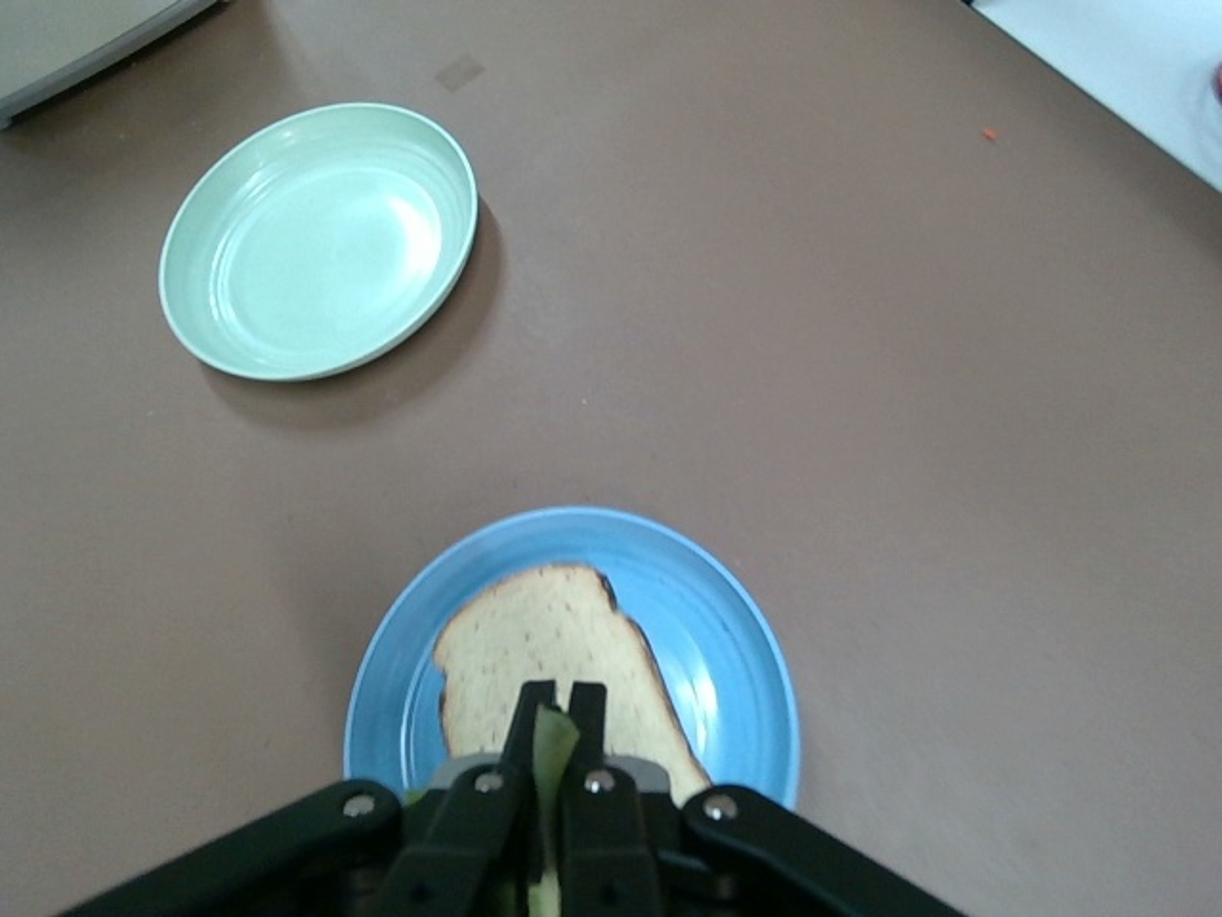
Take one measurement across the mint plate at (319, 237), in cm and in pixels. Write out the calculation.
True size ~ 19.9 cm
Edge pixels: (167, 319), (471, 167)
Apparent size = sqrt((471 - 167)**2 + (319 - 167)**2) = 340 px
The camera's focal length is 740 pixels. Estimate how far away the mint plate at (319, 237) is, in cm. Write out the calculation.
Distance = focal length * true size / apparent size = 740 * 19.9 / 340 = 43.3 cm
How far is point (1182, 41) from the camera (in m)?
0.439
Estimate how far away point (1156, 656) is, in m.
0.317
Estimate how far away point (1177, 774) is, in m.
0.300
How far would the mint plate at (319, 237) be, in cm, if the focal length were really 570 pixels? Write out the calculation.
Distance = focal length * true size / apparent size = 570 * 19.9 / 340 = 33.4 cm
